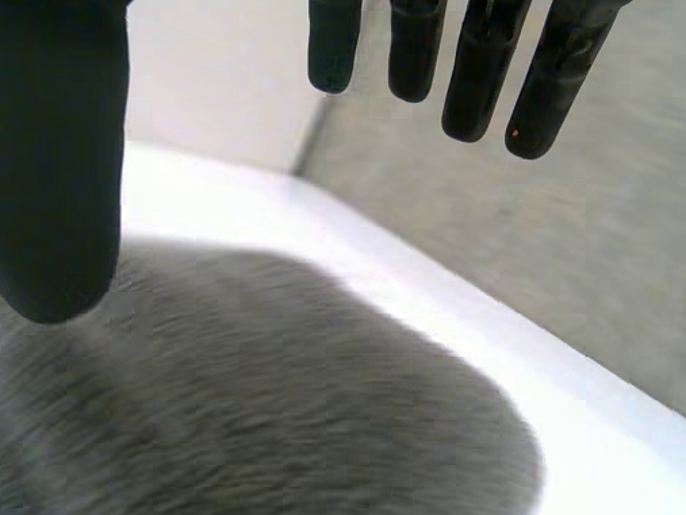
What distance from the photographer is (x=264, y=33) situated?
28.61 inches

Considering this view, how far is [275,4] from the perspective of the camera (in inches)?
28.24

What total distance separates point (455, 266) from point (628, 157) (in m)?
0.243

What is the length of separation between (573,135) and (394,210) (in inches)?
10.25

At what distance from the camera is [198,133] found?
2.389 feet

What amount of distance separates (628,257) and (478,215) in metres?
0.185

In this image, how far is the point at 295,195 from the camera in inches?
29.18

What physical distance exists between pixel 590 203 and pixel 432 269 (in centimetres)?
19.9

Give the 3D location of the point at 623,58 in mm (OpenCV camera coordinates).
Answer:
(316, -225, 605)

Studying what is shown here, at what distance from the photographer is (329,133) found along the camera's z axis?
2.875 feet

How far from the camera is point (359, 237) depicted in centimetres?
67.6

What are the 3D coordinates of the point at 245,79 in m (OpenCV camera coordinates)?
(-0.138, -0.253, 0.742)

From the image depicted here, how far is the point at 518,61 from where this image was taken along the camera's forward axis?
2.225 feet

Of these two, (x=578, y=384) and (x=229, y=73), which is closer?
(x=578, y=384)

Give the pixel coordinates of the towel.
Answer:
[232, 425]

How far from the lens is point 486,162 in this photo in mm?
704

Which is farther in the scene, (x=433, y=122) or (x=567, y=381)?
(x=433, y=122)
